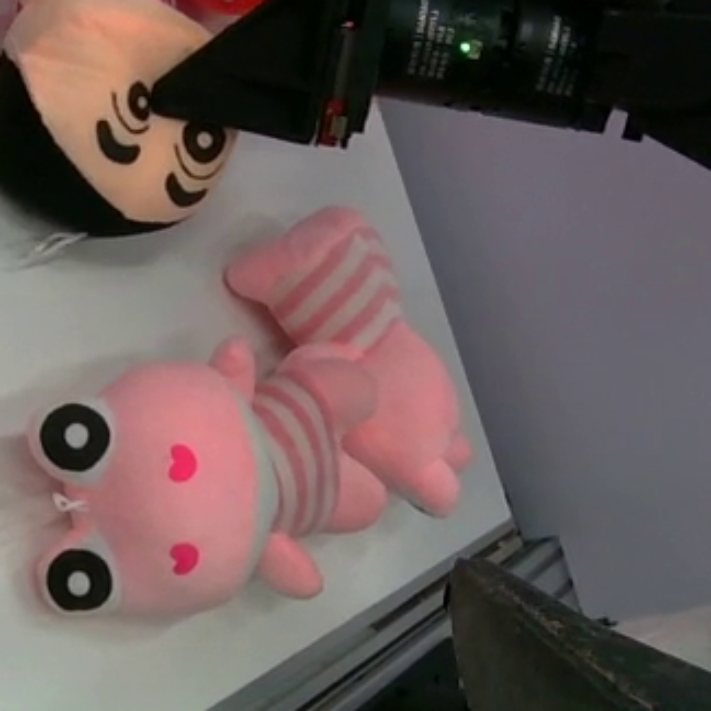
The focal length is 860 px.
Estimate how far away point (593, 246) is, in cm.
68.0
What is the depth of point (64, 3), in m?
0.37
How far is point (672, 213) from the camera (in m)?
0.64
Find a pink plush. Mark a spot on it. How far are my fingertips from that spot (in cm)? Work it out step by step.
Where the fingertips would meet: pixel (213, 578), depth ≈ 14.9 cm
Pink plush: pixel (325, 284), depth ≈ 49.4 cm
Ahead = object depth - fingertip depth = 49.4 - 14.9 = 34.5 cm
Right of the fingertips ≈ 5.1 cm
Down from the fingertips ≈ -13.1 cm
Distance = sqrt(ahead^2 + right^2 + down^2) = sqrt(34.5^2 + 5.1^2 + (-13.1)^2) = 37.3 cm
